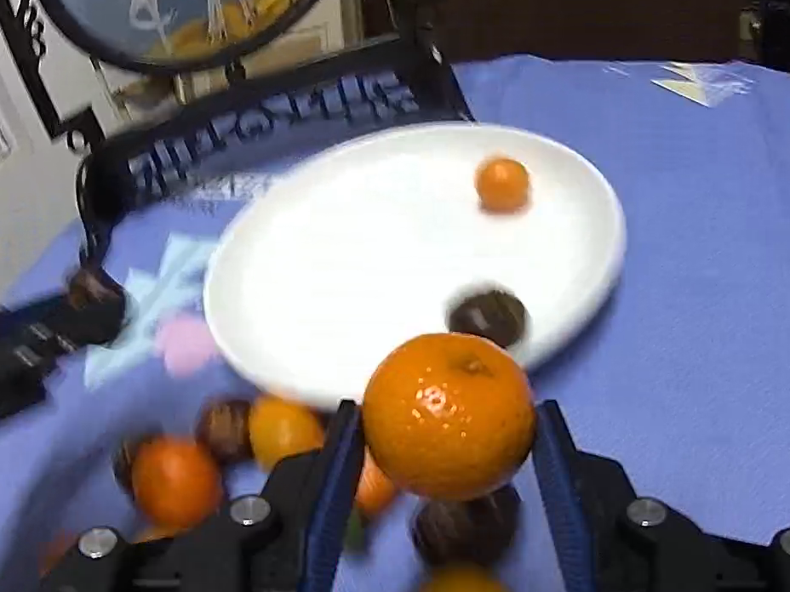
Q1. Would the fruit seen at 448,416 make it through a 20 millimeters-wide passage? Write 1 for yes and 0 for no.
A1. 0

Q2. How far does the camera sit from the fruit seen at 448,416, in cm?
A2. From the viewpoint of this photo, the fruit seen at 448,416 is 10.4 centimeters away.

